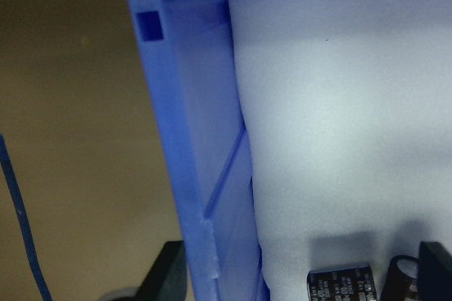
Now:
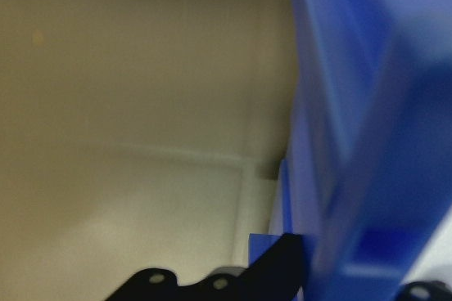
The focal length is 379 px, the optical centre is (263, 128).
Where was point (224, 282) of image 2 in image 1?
on the gripper
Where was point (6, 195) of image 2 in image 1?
[74, 189]
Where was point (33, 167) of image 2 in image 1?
[94, 158]
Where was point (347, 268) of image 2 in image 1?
moved
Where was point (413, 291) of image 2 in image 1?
on the gripper
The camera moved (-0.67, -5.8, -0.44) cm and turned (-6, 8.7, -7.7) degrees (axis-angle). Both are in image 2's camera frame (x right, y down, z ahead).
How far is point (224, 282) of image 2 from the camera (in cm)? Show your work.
Same point in image 1: it moves with the camera, so can't triangulate
Depth ~ 11.1 cm
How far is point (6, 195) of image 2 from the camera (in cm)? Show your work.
Same point in image 1: (74, 189)
Lens distortion: small
Corrected for the turn = (74, 189) rotated by (6, -8.7, 7.7) degrees = (-7, 121)
Disparity in y = 121 - 195 = -74 px
Pixels from centre = 121 - 128 = -7 px
Depth = (focal length * move down - pixels from centre * move ahead) / disparity = (379 * (-5.8) - (-7) * (-0.44)) / (-74) = (-2198.2 - 3.08) / (-74) = -2201.28 / (-74) = 29.7 cm
